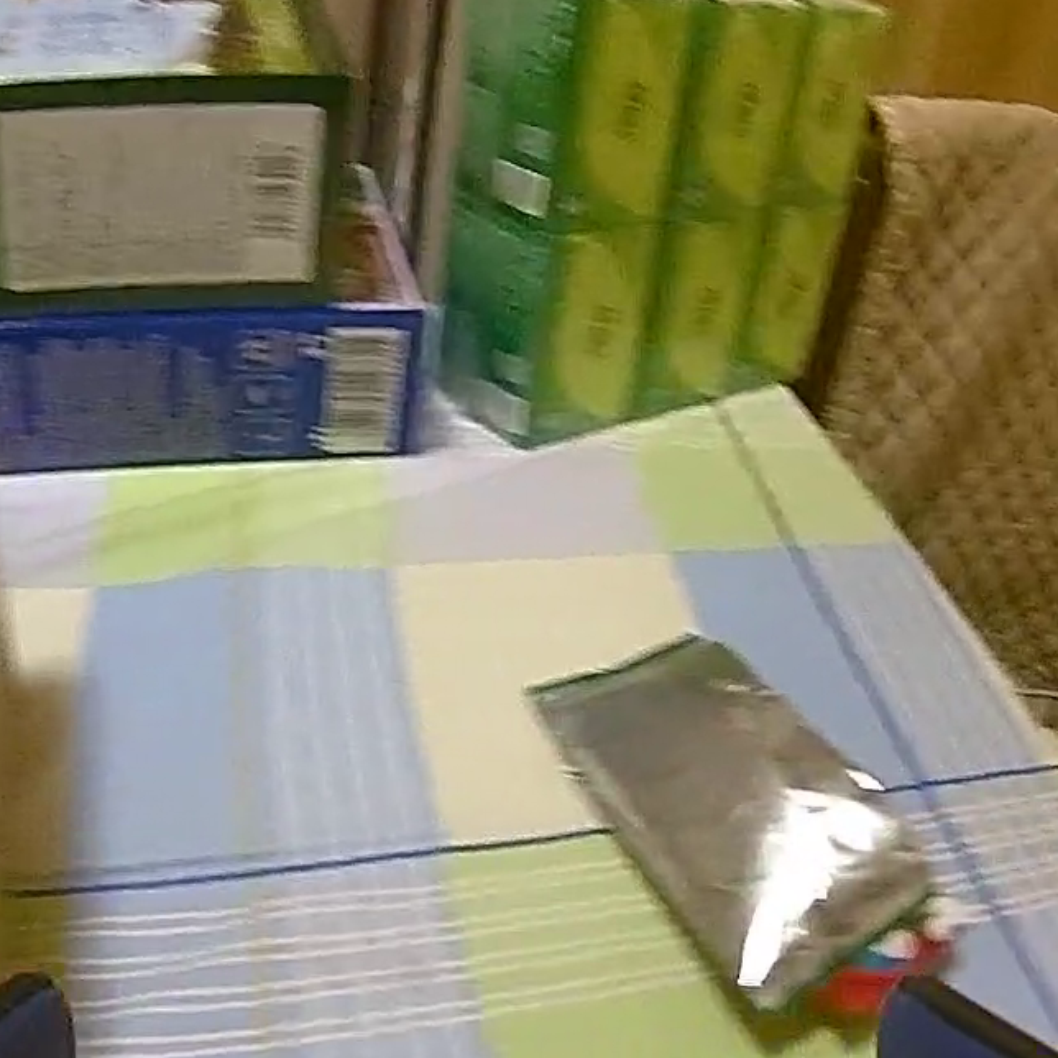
Assess: is the silver foil packet narrow enough for a finger spread of 3 centimetres? (Y/N)

N

Identify the direction, left or right, in which the silver foil packet must move to be horizontally centred in the picture.

Left

